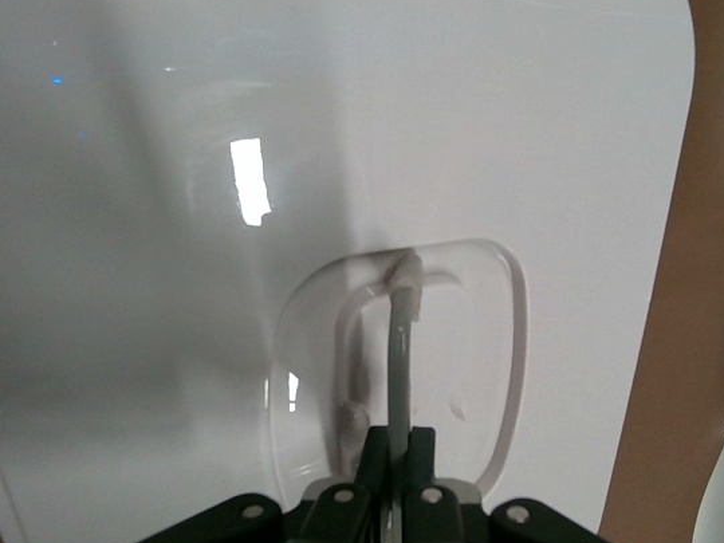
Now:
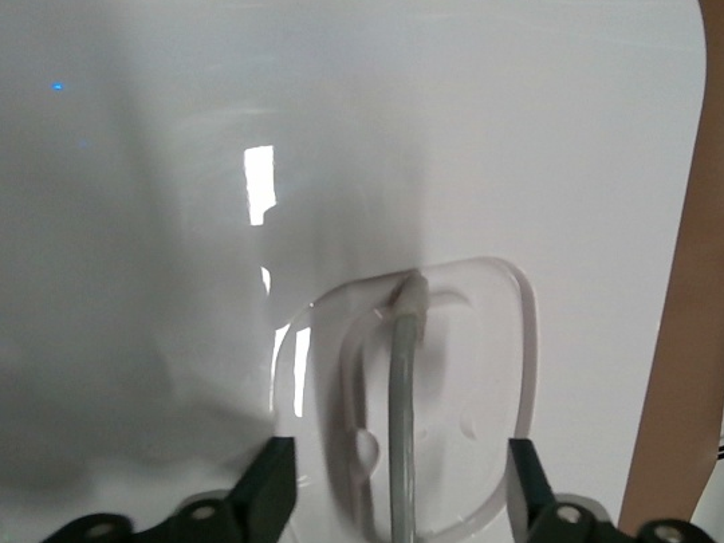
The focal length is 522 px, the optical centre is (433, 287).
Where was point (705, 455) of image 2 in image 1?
[713, 432]
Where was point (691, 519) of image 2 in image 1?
[704, 496]
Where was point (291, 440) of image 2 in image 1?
moved
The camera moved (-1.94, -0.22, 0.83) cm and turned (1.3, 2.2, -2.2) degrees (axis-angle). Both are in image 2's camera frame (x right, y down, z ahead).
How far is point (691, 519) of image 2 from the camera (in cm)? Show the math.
Same point in image 1: (704, 496)
Lens distortion: small
With the camera's turn undone = (704, 496) rotated by (-1.3, -2.2, 2.2) degrees = (673, 516)
Shift in x = 673 - 691 = -18 px
Pixels from centre = 673 - 433 = 240 px
Depth = (focal length * move right - pixels from centre * move ahead) / shift = (522 * (-1.94) - 240 * 0.83) / (-18) = (-1012.68 - 199.2) / (-18) = -1211.88 / (-18) = 67.3 cm
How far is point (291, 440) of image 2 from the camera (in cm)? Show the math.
Same point in image 1: it moved, so can't triangulate
Depth: about 15.5 cm
